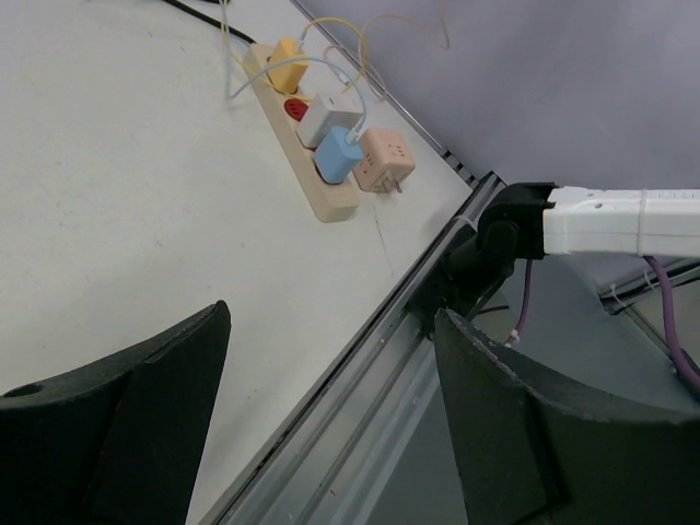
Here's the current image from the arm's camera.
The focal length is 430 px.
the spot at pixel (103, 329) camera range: 12.3 inches
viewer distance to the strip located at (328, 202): 18.1 inches
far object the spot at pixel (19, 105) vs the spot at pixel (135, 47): the spot at pixel (135, 47)
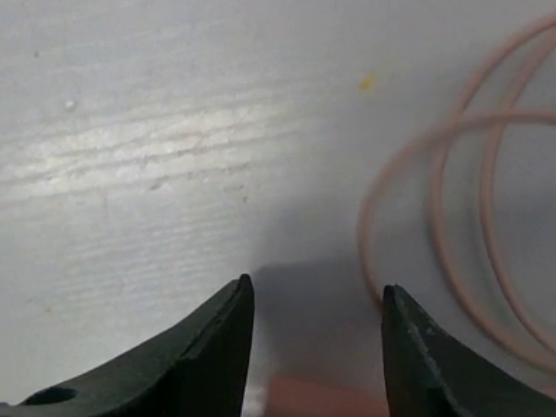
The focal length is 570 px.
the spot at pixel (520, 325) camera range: 5.9 inches
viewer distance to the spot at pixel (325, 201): 5.9 inches
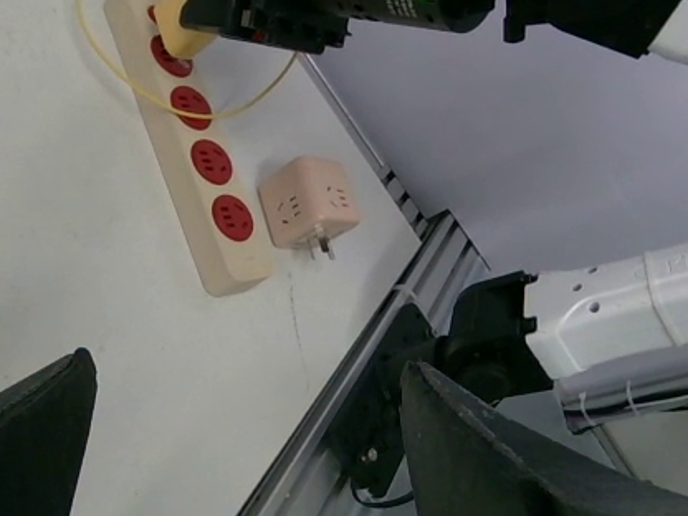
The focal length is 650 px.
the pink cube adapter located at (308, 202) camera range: 20.0 inches
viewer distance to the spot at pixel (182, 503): 14.8 inches
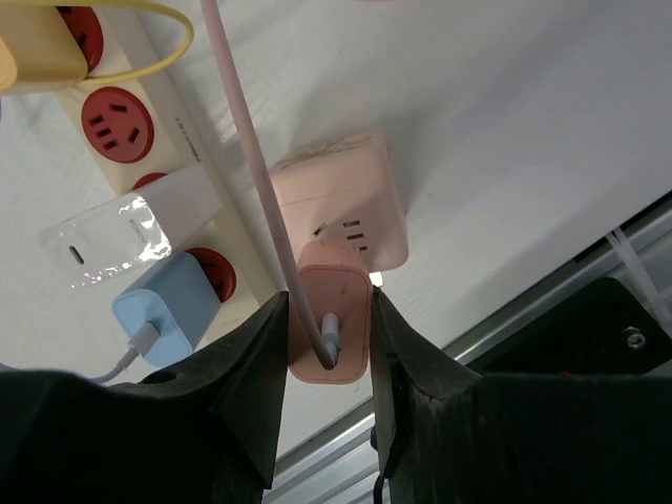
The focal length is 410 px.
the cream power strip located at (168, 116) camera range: 8.2 inches
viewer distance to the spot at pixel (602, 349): 9.8 inches
